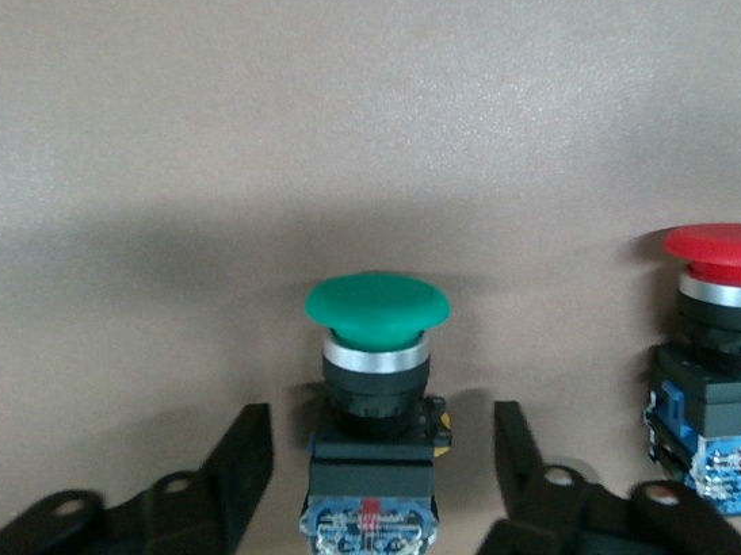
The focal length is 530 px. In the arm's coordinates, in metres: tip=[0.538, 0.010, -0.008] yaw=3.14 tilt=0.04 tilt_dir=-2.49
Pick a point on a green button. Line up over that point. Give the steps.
Green button: at (375, 394)
Spot straight below the gripper: (381, 422)
Gap right in the picture ≈ 0.000 m
Gap up in the picture ≈ 0.022 m
Picture right, in the arm's axes = (cos(yaw), sin(yaw)) = (cos(3.14), sin(3.14)) = (-1.000, 0.002)
Picture up, in the arm's axes = (-sin(yaw), cos(yaw)) = (-0.002, -1.000)
Move = gap right × picture right + gap up × picture up = 0.000 × (-1.000, 0.002) + 0.022 × (-0.002, -1.000) = (0.000, -0.022) m
Target = tip + move = (0.538, 0.010) + (0.000, -0.022) = (0.538, -0.012) m
Length of the move = √(0.000² + (-0.022)²) = 0.022 m
Lined up before moving (within 0.02 m)? 0.022 ≥ 0.02, so no
